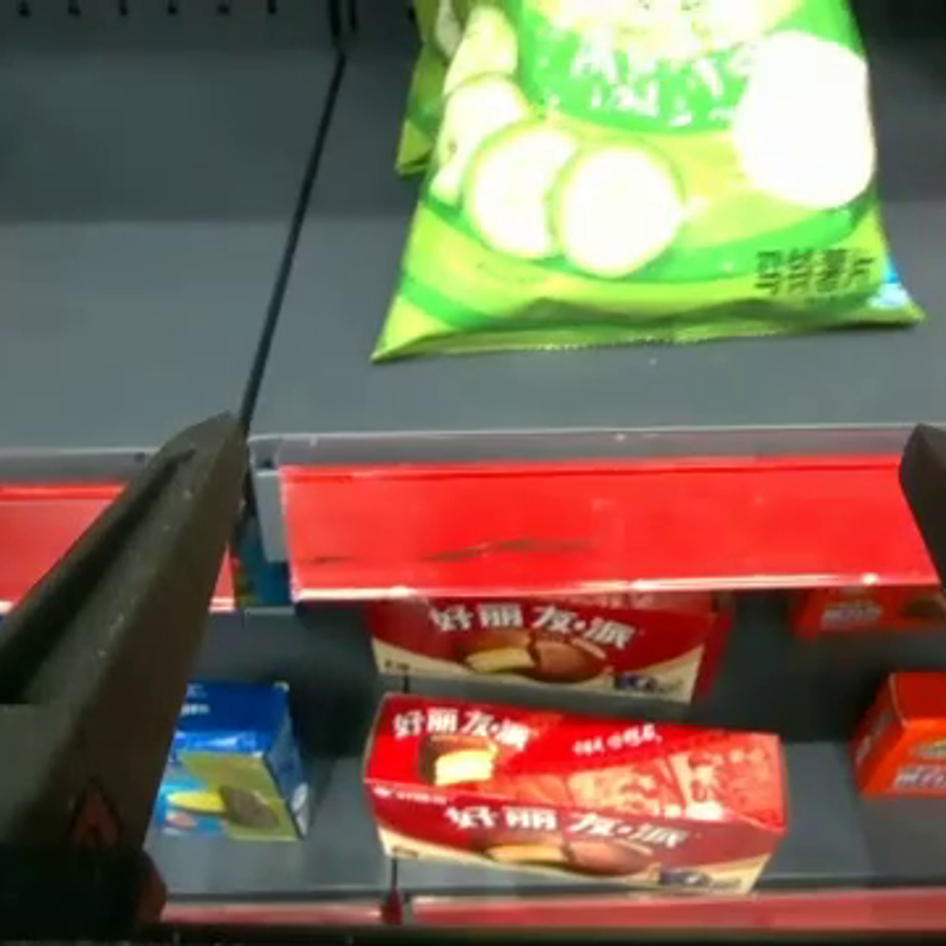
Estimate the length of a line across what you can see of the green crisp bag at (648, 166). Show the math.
Real span ≈ 12.4 cm
Edge pixels: (427, 179), (873, 154)
Span in the image = √((873 - 427)² + (179 - 154)²) = 447 px
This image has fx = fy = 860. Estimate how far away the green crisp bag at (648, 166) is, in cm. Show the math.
Depth = focal length · real span / span in the image = 860 · 12.4 / 447 = 23.9 cm
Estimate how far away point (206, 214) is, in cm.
31.2
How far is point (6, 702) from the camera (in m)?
0.08
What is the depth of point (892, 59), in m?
0.41
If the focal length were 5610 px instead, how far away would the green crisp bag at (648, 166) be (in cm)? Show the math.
Depth = focal length · real span / span in the image = 5610 · 12.4 / 447 = 155.6 cm
